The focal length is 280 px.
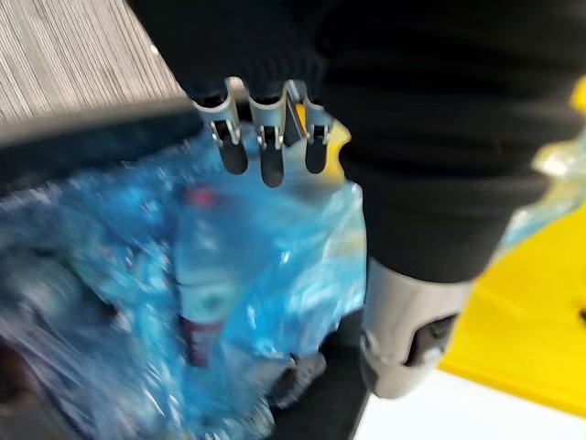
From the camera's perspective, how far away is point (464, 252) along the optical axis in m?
0.060

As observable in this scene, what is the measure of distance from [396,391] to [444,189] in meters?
0.064

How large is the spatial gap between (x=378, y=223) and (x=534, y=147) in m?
0.031

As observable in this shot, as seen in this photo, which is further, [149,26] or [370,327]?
[370,327]

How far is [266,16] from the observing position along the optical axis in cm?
5.2

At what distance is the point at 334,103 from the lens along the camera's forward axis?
5.8cm

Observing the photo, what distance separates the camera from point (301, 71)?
63mm

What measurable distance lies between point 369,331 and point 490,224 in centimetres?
4.4

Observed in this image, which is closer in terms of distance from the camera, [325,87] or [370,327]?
[325,87]

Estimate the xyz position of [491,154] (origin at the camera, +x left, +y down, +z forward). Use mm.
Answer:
(-33, -13, 48)

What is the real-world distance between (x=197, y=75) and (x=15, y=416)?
0.196 metres

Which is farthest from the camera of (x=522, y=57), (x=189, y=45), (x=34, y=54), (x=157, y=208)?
(x=157, y=208)

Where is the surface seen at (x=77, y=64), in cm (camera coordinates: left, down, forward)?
(12.1, -8.8, 14.9)

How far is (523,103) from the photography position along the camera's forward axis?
0.142 ft

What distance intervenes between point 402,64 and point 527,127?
0.89 inches

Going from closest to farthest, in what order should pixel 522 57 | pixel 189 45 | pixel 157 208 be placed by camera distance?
pixel 522 57 < pixel 189 45 < pixel 157 208

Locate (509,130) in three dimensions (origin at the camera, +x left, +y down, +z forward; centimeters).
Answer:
(-3.4, -1.6, 4.5)

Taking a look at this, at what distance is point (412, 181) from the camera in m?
0.054

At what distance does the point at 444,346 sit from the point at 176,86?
0.206 metres

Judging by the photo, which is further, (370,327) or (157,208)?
(157,208)

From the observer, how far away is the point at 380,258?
7.0cm

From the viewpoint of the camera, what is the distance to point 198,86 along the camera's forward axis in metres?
0.079

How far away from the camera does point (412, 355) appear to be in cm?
7.5
